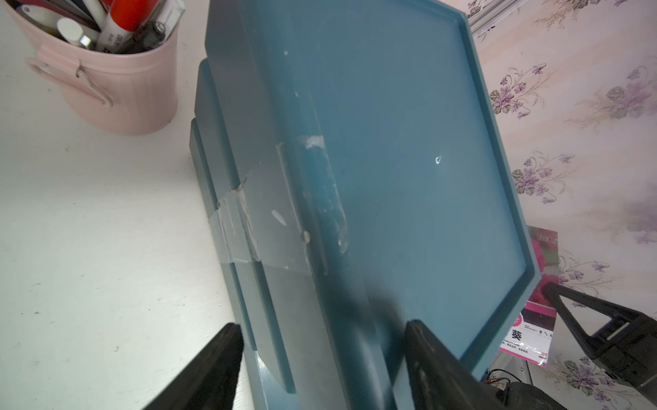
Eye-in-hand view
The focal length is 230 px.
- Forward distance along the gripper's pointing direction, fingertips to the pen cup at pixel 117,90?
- 5.1 in from the fingertips.
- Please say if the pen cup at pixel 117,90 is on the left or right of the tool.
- Left, no doubt.
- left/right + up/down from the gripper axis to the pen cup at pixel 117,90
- The gripper should go 6.2 in left and 3.2 in up.
